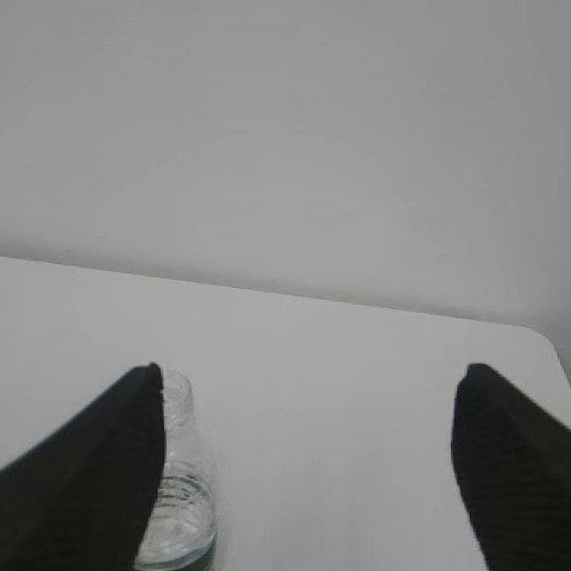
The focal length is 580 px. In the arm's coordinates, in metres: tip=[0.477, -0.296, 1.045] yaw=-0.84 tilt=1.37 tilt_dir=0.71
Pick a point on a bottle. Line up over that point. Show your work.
Bottle: pixel (181, 532)
Spot straight below the gripper: below the picture
Error right in the picture: about -0.039 m
Error up in the picture: about 0.078 m
Picture right, in the arm's axes = (cos(yaw), sin(yaw)) = (cos(-0.84), sin(-0.84)) = (0.667, -0.745)
Picture up, in the arm's axes = (-sin(yaw), cos(yaw)) = (0.745, 0.667)
Move = error right * picture right + error up * picture up = -0.039 * (0.667, -0.745) + 0.078 * (0.745, 0.667) = (0.032, 0.081) m
Goal = tip + move = (0.477, -0.296) + (0.032, 0.081) = (0.509, -0.215) m
Distance to move = sqrt(0.032^2 + 0.081^2) = 0.087 m
Lined up to begin with (within 0.02 m)? 0.087 >= 0.02, so no
